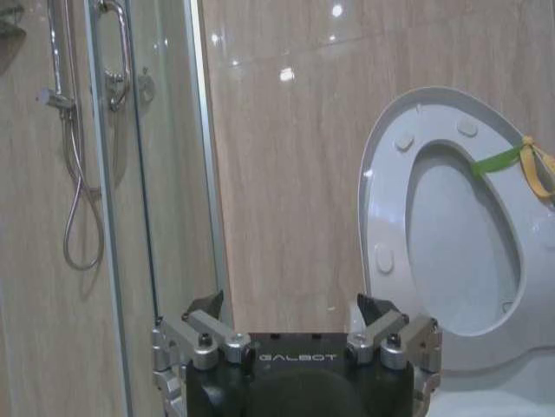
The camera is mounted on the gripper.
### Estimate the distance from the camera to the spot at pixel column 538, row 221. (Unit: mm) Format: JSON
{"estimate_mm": 504}

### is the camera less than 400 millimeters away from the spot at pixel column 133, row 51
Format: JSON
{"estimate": false}

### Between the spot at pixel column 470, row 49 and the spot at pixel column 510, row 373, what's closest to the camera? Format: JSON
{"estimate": "spot at pixel column 510, row 373"}

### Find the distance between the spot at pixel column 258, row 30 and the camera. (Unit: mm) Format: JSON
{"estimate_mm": 906}

